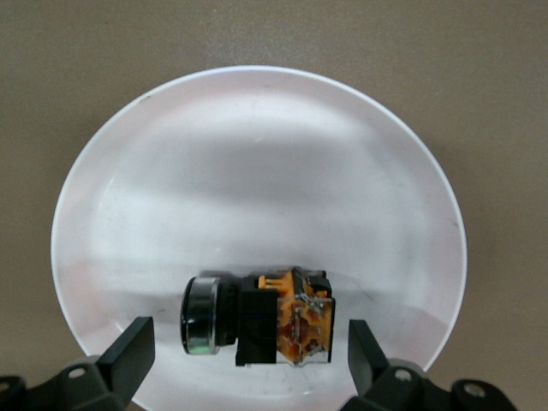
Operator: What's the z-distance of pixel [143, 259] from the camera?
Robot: ~0.164 metres
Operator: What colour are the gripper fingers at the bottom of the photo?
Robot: The gripper fingers are black.
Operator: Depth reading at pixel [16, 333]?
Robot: ~0.182 metres
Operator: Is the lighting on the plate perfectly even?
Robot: No, the plate has brighter patches and soft grey shadows across it.
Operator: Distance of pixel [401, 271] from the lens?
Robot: ~0.160 metres
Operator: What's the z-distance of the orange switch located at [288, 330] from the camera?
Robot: ~0.145 metres
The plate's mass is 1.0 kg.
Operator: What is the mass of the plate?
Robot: The plate's mass is 1.0 kg.
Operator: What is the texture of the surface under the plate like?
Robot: Finely speckled, no bold pattern
